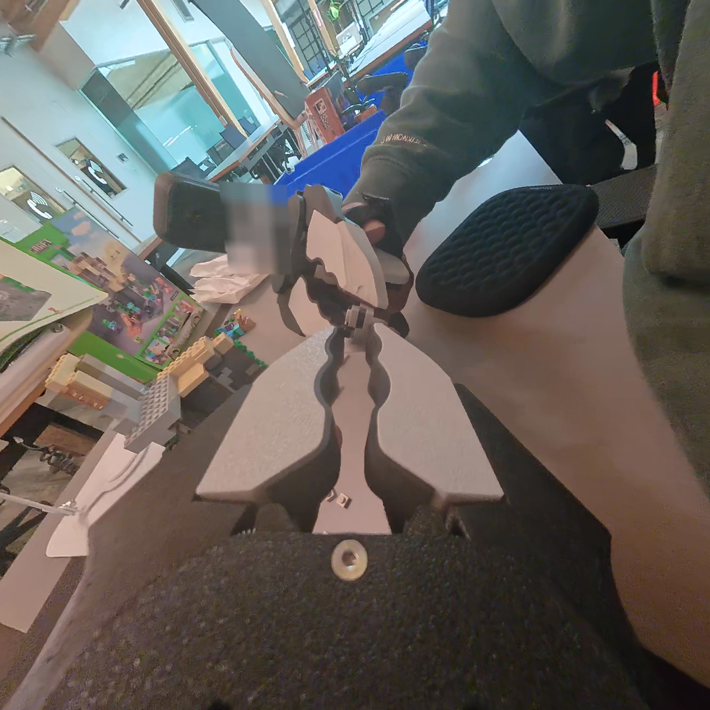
[request] Give the 3D distance separating the spot at pixel (594, 371) and the spot at pixel (442, 250). Measure in cm. Number only.
[reply] 19.8
[request] depth check: the spot at pixel (442, 250) beyond the spot at pixel (629, 318)?
[reply] yes
[request] If I'm looking through this camera, how far away is the spot at pixel (322, 107) in cm? Number only.
[reply] 87.2
